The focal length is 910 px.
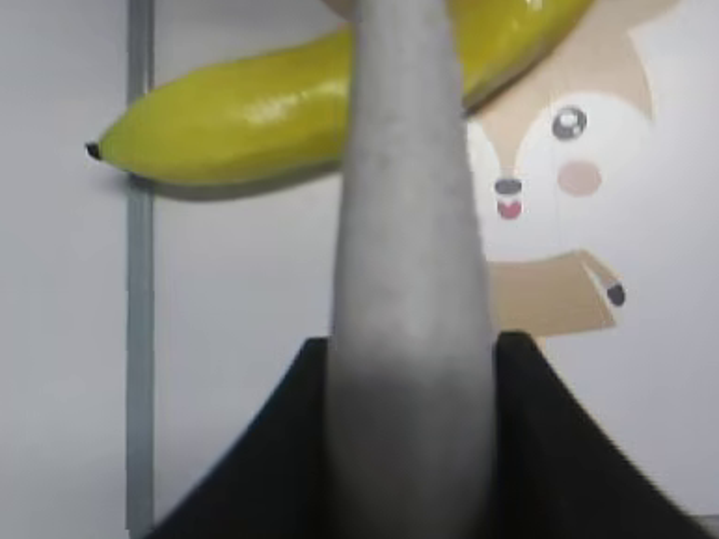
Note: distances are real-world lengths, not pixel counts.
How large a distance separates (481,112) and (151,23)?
104 mm

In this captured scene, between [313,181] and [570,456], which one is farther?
[313,181]

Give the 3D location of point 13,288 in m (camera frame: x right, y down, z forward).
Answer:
(-0.103, 0.005, 0.285)

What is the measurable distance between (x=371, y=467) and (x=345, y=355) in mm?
12

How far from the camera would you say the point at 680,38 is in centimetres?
26.6

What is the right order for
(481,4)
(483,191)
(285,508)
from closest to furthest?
1. (285,508)
2. (481,4)
3. (483,191)

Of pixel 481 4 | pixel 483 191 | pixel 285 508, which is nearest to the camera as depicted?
pixel 285 508

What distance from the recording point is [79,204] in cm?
28.3

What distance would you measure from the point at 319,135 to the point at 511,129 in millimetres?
60

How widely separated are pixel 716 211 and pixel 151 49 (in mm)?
176

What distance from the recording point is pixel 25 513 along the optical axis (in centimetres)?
28.4

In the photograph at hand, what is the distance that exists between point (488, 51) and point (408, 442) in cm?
17.7

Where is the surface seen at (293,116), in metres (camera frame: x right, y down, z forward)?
(-0.018, -0.041, 0.246)

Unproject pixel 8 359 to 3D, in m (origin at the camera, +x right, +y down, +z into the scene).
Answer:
(-0.104, 0.026, 0.284)

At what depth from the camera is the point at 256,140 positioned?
9.74 inches

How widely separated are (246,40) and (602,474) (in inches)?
8.65

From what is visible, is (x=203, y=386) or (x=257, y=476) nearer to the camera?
(x=257, y=476)

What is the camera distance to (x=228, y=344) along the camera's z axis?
27.5cm

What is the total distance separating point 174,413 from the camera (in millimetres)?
276

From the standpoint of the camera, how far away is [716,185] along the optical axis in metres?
0.264

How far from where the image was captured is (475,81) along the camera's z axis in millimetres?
248

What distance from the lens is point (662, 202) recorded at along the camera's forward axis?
0.265 m

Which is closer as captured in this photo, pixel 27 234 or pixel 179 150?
pixel 179 150
